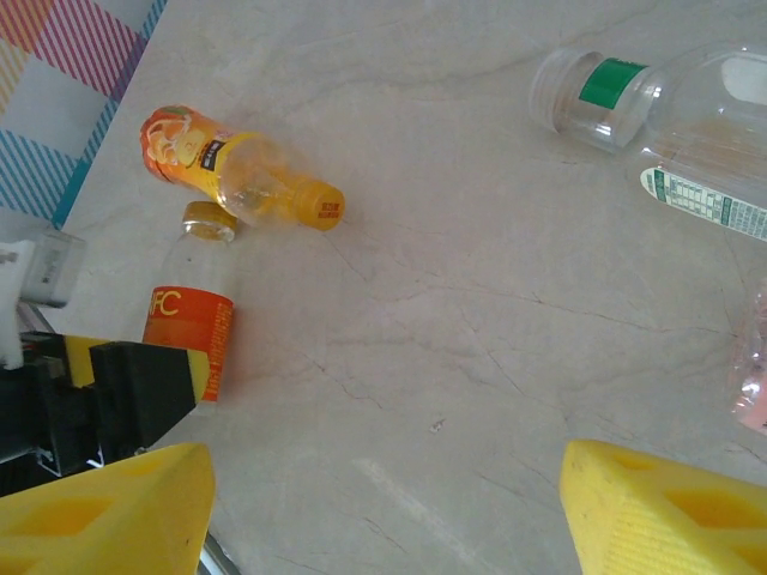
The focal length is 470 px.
Q: What's the camera depth reading for the orange bottle near column 227, row 161 (cm)? A rough figure will do. Spell it out.
A: thirty-two centimetres
Q: Planning a pinch grasp: is the orange bottle near column 227, row 161 narrower than the 2 centimetres finger gap? (yes/no)
A: no
Q: What depth would a depth sensor at the camera report for the small green-banded bottle near column 596, row 91 (cm)? A rough figure will do. Spell it out.
A: twenty-two centimetres
